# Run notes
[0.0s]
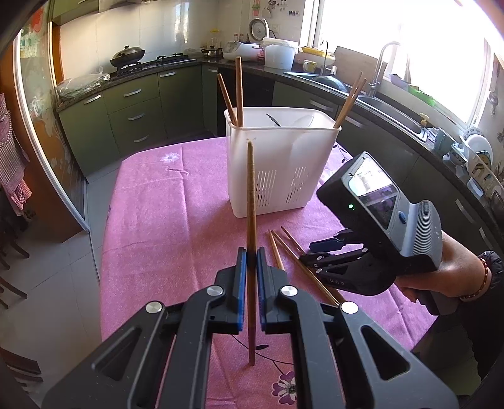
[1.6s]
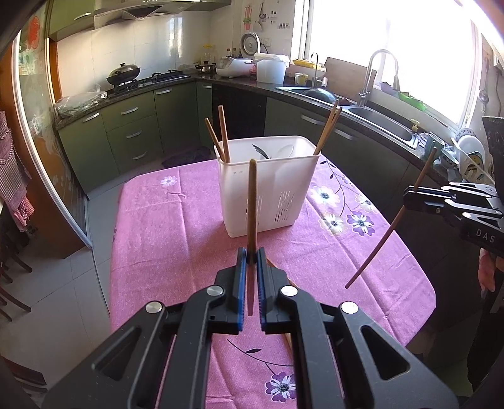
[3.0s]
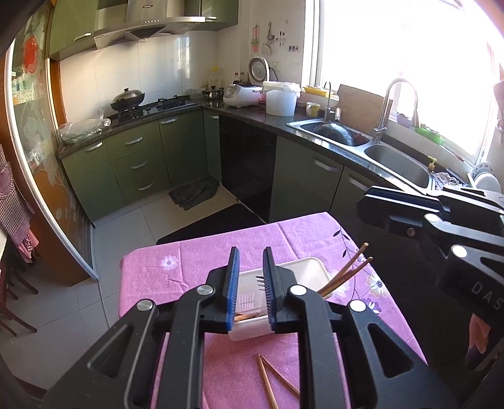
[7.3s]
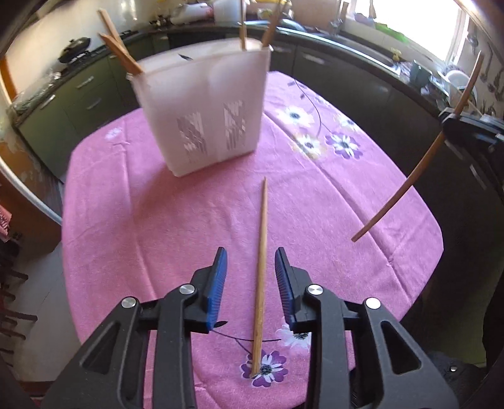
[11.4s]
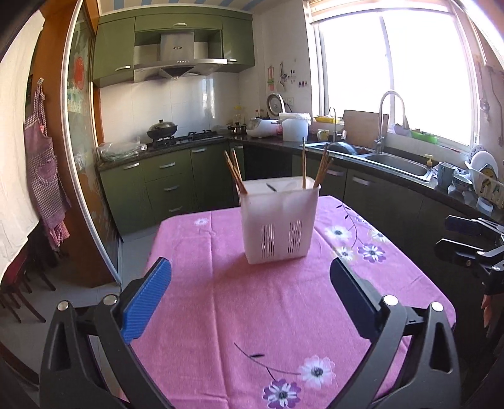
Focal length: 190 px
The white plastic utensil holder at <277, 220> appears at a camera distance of 33.8cm.
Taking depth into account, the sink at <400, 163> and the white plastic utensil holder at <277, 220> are 105.6cm apart.
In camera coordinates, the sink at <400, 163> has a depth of 88.9cm.
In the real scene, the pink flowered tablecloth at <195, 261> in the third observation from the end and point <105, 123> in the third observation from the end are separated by 147.4cm, point to point.
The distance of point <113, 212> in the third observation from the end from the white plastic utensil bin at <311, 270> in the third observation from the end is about 179.2cm.
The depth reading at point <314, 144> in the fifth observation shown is 121.5cm.
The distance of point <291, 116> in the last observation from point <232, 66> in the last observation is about 118.3cm.
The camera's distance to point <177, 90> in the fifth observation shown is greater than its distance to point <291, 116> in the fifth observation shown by 56.2cm.
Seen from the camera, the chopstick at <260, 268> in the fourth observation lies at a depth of 20.1cm.
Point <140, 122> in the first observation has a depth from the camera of 135.5cm.
